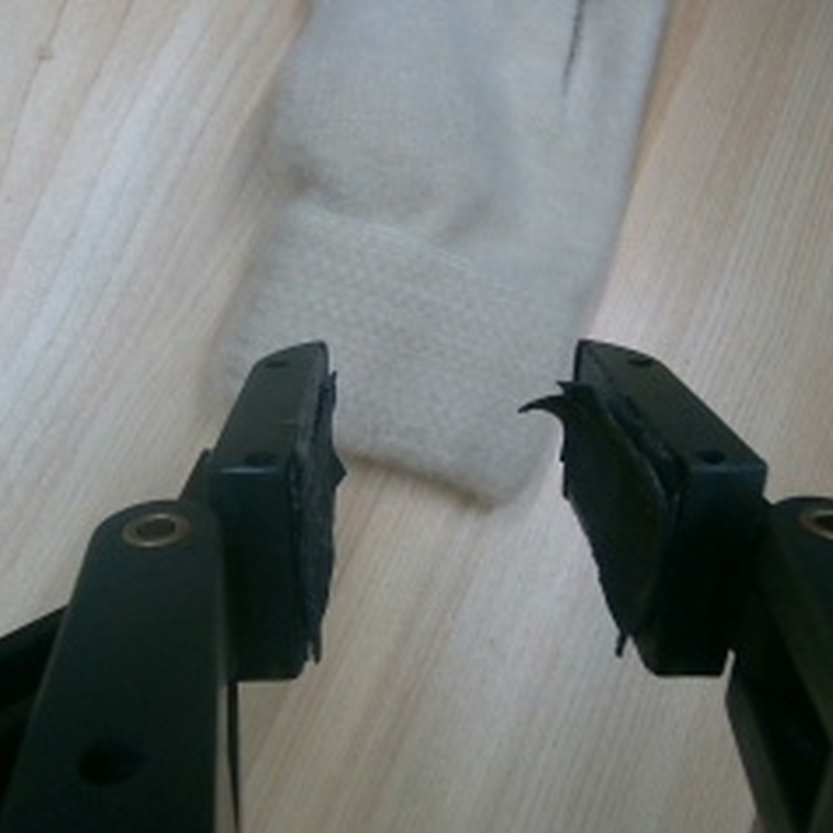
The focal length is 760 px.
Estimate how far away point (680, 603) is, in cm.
8.1
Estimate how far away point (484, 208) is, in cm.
19.5
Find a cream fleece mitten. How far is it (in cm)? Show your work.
Position in the image: (460, 103)
Edges: (298, 188), (606, 258)
Apparent size = √((606 − 298)² + (258 − 188)²) = 316 px
Physical size ≈ 8.3 cm
Depth = focal length × physical size ÷ apparent size = 760 × 8.3 ÷ 316 = 20.0 cm
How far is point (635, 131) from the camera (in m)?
0.213
